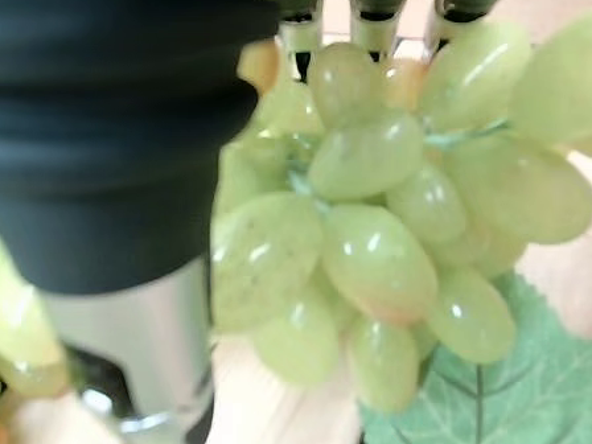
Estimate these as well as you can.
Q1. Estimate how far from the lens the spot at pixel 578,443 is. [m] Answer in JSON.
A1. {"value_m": 0.125}

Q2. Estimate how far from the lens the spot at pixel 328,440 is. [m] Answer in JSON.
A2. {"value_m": 0.146}

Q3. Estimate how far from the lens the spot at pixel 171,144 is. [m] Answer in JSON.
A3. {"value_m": 0.053}

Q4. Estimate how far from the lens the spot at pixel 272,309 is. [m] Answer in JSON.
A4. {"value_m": 0.122}

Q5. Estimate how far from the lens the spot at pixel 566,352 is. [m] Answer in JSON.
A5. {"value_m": 0.145}

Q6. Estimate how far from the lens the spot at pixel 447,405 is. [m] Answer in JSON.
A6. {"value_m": 0.144}

